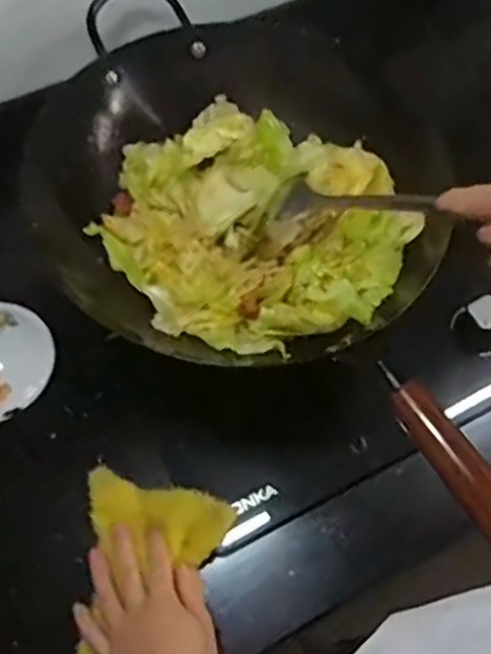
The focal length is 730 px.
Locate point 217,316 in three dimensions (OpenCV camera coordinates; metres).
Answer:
(-0.022, -0.009, 0.616)

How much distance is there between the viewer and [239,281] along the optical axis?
2.044ft

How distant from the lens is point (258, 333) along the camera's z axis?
608 mm

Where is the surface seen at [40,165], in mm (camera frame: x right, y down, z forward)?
(-224, -179, 837)

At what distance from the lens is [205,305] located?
0.62m

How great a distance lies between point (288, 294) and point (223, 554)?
9.13 inches

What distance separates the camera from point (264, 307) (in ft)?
1.93

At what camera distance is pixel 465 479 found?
18.78 inches

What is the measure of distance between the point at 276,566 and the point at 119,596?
0.430 feet

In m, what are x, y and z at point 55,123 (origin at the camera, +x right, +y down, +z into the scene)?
(-0.208, -0.227, 0.834)

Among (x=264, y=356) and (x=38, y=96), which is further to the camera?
(x=38, y=96)

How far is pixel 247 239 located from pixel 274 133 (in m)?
0.12

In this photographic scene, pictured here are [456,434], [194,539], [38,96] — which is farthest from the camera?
[38,96]

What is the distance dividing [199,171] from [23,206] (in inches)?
9.04

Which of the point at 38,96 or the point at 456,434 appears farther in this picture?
the point at 38,96

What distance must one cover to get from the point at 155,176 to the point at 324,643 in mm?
440

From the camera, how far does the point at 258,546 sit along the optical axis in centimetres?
64.6

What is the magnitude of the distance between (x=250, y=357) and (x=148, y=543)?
0.18 m

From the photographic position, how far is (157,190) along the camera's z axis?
0.69 metres

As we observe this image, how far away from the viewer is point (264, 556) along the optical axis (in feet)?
2.10

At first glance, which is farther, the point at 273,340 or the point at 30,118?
the point at 30,118

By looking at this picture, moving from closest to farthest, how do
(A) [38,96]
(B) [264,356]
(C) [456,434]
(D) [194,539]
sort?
1. (C) [456,434]
2. (B) [264,356]
3. (D) [194,539]
4. (A) [38,96]

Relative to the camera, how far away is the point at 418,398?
50.5 centimetres
